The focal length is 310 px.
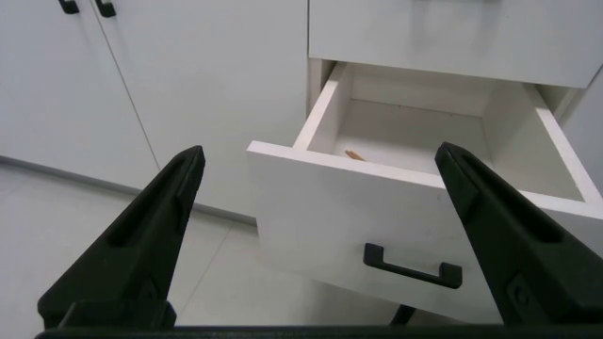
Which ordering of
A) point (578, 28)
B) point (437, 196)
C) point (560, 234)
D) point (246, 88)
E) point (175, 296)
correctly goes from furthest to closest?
point (175, 296), point (246, 88), point (578, 28), point (437, 196), point (560, 234)

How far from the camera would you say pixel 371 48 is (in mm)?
440

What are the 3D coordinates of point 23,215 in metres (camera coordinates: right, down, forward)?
(-0.772, 0.107, 0.855)

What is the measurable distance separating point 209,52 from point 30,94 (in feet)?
1.639

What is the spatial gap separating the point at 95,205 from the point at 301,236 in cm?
76.3

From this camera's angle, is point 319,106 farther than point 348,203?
Yes

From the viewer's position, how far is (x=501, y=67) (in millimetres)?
412

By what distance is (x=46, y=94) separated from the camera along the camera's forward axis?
68.3 cm

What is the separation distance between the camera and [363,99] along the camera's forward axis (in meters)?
0.669

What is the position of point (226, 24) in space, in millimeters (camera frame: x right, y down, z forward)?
(-114, -235, 473)

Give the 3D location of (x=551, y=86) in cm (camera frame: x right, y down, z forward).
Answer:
(37.0, -13.3, 45.2)

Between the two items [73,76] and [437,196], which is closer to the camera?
[437,196]

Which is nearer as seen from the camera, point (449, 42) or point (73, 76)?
point (449, 42)

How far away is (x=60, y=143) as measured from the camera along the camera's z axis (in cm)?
77.9

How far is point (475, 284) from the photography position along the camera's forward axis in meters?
0.344

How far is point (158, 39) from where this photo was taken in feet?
1.709

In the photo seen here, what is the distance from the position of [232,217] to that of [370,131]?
438 mm

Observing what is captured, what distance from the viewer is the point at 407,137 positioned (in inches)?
23.18

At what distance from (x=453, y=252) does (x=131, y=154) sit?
705 millimetres

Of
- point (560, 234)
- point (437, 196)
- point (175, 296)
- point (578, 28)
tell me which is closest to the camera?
point (560, 234)

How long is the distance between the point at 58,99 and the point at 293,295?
0.684 m

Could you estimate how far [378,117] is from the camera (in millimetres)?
630

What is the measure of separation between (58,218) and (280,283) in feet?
2.106
